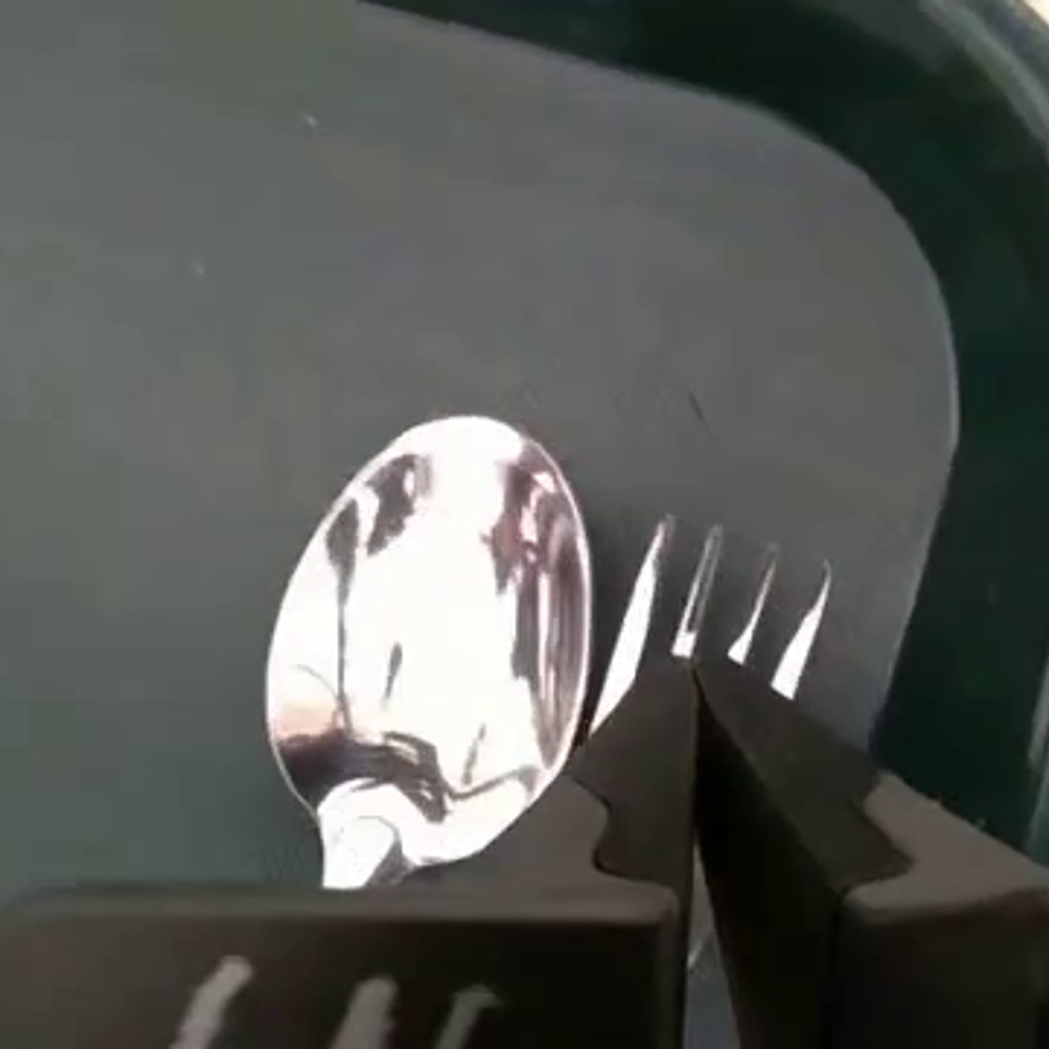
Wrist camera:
Teleop here, how wide is the spoon so I can set the jaws?
Answer: 0.04 metres.
